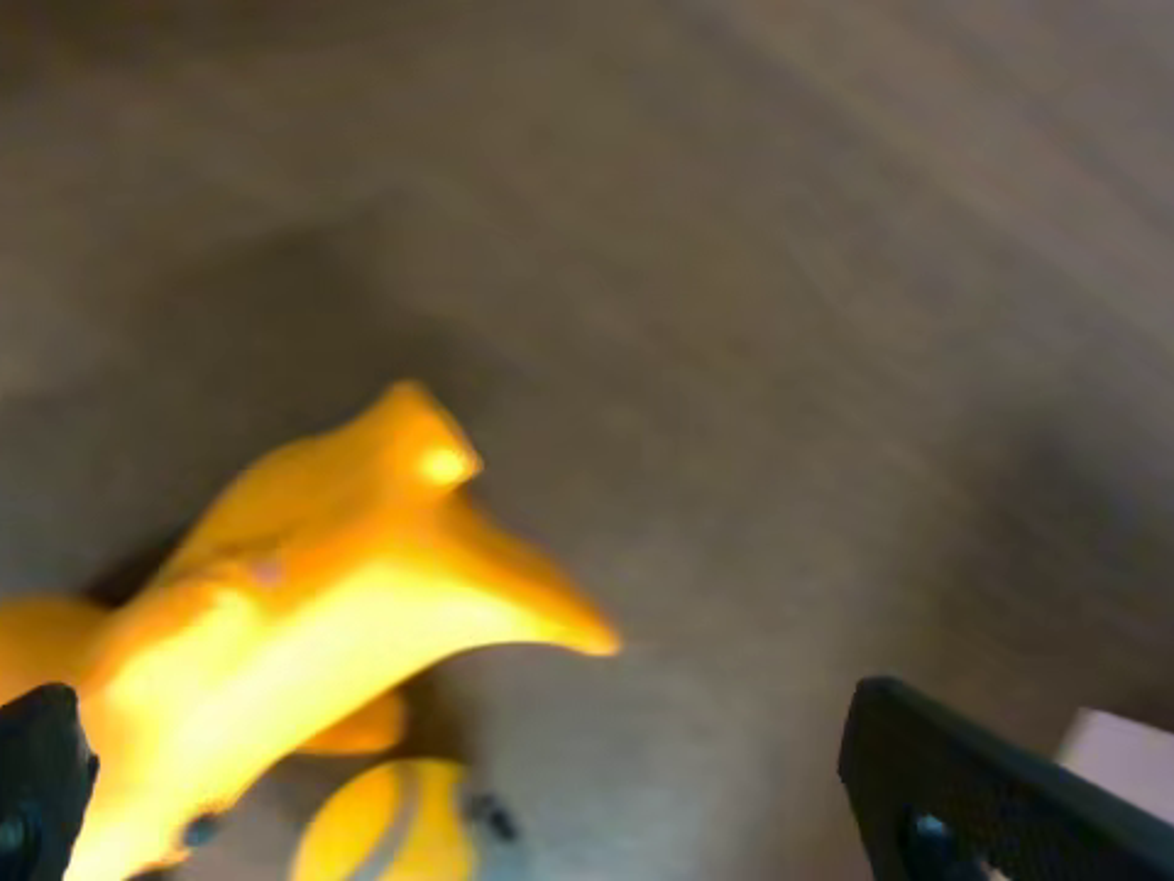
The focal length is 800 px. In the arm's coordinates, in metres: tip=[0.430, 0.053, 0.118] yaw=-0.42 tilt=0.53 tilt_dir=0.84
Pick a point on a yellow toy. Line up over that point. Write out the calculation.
Yellow toy: pixel (343, 576)
Going straight down, the gripper lands at: (407, 620)
Error right in the image ≈ -0.013 m
Error up in the image ≈ 0.010 m
Image right, in the arm's axes = (cos(yaw), sin(yaw)) = (cos(-0.42), sin(-0.42)) = (0.913, -0.408)
Image up, in the arm's axes = (-sin(yaw), cos(yaw)) = (0.408, 0.913)
Move = error right × image right + error up × image up = -0.013 × (0.913, -0.408) + 0.010 × (0.408, 0.913) = (-0.008, 0.014) m
Goal = tip + move = (0.430, 0.053) + (-0.008, 0.014) = (0.422, 0.067) m
Length of the move = √((-0.008)² + 0.014²) = 0.016 m
Lined up already (within 0.02 m)? 0.016 < 0.02, so yes
